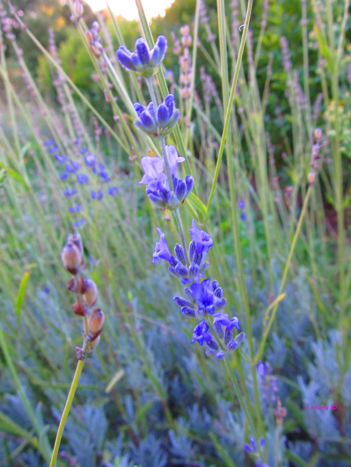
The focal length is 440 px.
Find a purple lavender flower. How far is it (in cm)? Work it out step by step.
Location: (160, 180)
Endpoints: (156, 157), (175, 208)
Size in the image = sqrt((175 - 156)^2 + (208 - 157)^2) = 54 px
Real size ≈ 1.3 cm
Depth = focal length * real size / size in the image = 440 * 1.3 / 54 = 10.6 cm
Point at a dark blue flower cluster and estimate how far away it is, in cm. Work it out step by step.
Location: (173, 199)
Endpoints: (135, 43), (219, 358)
Size in the image = sqrt((219 - 135)^2 + (358 - 43)^2) = 326 px
Real size ≈ 7.6 cm
Depth = focal length * real size / size in the image = 440 * 7.6 / 326 = 10.3 cm
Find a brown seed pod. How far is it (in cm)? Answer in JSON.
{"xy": [95, 323], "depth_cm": 9.0}
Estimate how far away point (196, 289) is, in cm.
10.3
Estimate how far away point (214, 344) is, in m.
0.112
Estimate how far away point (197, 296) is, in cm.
10.3
